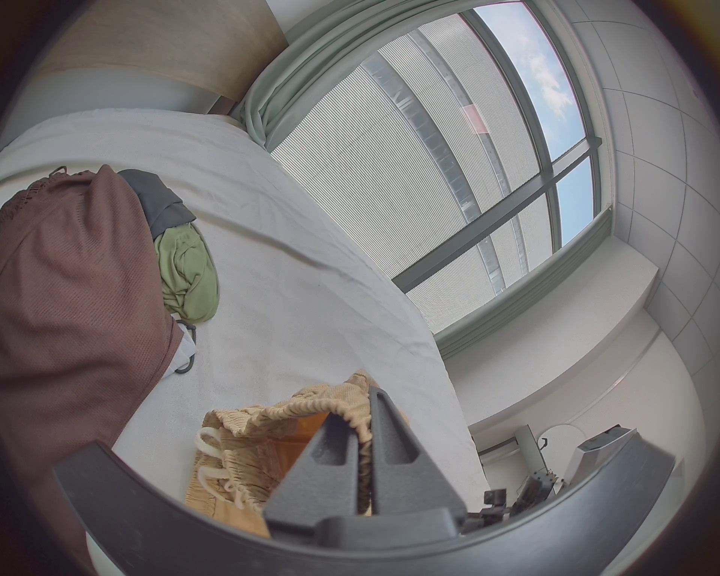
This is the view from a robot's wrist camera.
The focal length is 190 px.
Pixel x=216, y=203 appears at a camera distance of 34.6 cm.
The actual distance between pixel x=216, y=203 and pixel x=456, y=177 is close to 138.7 cm.
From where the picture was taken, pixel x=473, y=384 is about 167.3 cm away.
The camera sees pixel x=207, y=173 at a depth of 36.3 cm.
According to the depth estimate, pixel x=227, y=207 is 37.2 cm from the camera.
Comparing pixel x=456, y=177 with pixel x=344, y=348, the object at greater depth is pixel x=456, y=177.
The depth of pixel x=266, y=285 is 36.2 cm.
